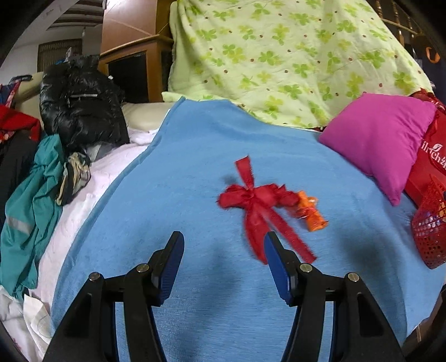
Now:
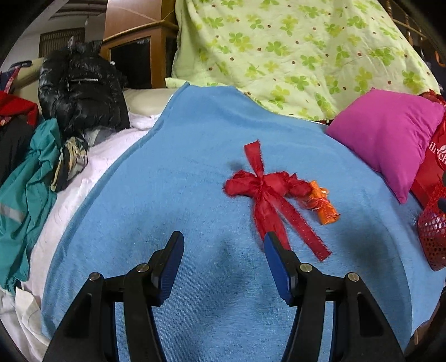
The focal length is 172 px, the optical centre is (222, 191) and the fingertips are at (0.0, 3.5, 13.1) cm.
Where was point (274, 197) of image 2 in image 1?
[264, 207]
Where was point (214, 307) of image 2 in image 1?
[210, 307]
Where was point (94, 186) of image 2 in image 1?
[99, 200]
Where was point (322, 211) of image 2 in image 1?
[310, 219]
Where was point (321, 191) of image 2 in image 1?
[309, 200]
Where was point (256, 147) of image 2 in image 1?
[246, 163]
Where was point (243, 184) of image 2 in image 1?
[235, 197]
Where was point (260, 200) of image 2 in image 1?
[251, 211]
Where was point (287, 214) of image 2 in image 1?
[276, 223]
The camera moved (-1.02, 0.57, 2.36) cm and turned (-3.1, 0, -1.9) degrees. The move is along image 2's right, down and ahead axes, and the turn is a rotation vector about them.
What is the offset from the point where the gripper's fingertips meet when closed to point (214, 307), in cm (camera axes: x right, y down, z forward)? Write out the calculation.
Match in image 1: (210, 307)
Lens distortion: too large to triangulate
Estimated depth ≈ 13.8 cm
Right of the camera ≈ -0.7 cm
Down from the camera ≈ 11.2 cm
Offset = (right, down, depth) − fingertips = (-0.7, 11.2, 13.8) − (0.0, 3.5, 13.1) = (-0.7, 7.7, 0.7) cm
If I closed now, would that point be between the fingertips? no
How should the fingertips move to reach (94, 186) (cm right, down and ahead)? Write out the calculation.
Match in image 1: (99, 200)
Lens distortion: too large to triangulate
Estimated depth ≈ 24.4 cm
Right of the camera ≈ -22.8 cm
Down from the camera ≈ -0.9 cm
Offset = (right, down, depth) − fingertips = (-22.8, -0.9, 24.4) − (0.0, 3.5, 13.1) = (-22.8, -4.4, 11.3) cm
If I closed now, would that point be between the fingertips? no
